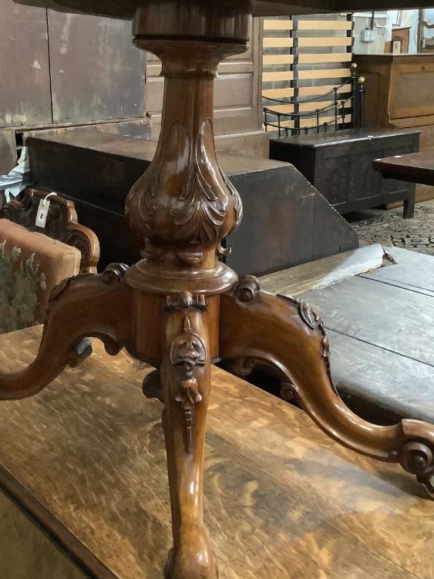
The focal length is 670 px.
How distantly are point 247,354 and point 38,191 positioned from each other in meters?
1.09

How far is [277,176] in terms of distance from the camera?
1570 mm

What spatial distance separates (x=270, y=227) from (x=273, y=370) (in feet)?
2.73

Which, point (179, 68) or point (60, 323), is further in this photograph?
point (60, 323)

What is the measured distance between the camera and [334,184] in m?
4.07

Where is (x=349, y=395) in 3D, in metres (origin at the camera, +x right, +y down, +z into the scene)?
(0.22, 0.18, 1.14)

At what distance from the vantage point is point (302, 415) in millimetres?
1053

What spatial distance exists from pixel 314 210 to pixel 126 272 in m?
1.01

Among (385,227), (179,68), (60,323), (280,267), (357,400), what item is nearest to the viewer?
(179,68)

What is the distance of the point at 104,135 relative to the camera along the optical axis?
191cm

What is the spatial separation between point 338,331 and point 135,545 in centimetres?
73

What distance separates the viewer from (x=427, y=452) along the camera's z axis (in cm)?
81

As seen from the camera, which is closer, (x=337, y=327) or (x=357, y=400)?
(x=357, y=400)

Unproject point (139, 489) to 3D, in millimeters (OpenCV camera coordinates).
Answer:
(-98, 255, 858)

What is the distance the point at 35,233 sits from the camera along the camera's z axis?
1619 mm

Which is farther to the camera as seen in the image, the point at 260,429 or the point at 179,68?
the point at 260,429

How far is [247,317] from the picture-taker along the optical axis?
2.71 feet

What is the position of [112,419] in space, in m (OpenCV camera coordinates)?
(-0.16, 0.20, 1.03)

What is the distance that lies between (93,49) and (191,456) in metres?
1.60

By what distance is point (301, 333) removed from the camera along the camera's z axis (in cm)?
81

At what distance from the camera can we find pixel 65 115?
199cm

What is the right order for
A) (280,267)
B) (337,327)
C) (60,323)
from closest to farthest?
1. (60,323)
2. (337,327)
3. (280,267)

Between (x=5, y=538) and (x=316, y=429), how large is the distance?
0.46 metres
